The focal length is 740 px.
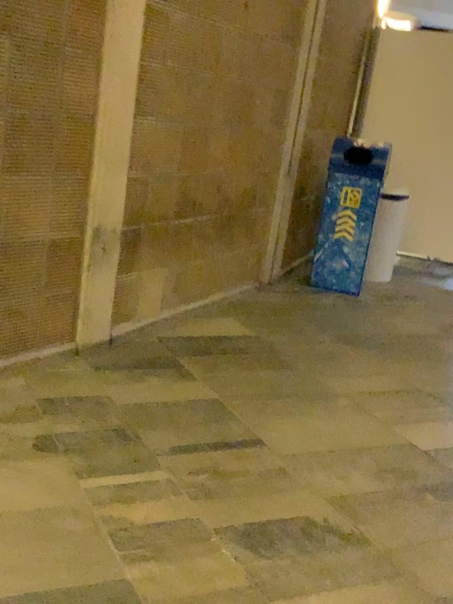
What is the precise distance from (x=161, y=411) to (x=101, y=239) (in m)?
0.86

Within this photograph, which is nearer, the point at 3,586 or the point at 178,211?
the point at 3,586

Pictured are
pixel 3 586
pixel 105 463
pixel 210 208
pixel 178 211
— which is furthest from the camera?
pixel 210 208

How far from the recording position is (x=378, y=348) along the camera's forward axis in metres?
4.10

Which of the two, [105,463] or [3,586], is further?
[105,463]

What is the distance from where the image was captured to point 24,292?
303 centimetres

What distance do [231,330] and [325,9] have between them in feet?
7.95

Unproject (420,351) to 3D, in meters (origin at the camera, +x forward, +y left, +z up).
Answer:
(4.15, -1.06, -0.27)

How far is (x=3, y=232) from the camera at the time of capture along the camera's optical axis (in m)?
2.85

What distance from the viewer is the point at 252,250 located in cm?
482

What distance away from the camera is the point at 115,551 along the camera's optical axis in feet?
6.52

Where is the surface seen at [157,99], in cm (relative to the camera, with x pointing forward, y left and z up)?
(344, 32, 95)

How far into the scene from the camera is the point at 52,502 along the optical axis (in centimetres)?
217

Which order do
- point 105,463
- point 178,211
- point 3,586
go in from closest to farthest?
point 3,586
point 105,463
point 178,211

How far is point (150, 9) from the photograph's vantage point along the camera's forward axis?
3.21 metres

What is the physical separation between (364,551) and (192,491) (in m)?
0.54

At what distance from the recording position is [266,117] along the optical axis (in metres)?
4.53

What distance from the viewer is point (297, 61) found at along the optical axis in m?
4.74

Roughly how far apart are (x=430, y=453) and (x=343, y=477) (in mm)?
479

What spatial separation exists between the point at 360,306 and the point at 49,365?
246 centimetres

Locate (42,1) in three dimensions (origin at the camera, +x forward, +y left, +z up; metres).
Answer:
(2.69, 0.68, 1.12)

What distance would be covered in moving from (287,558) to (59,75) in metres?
1.96
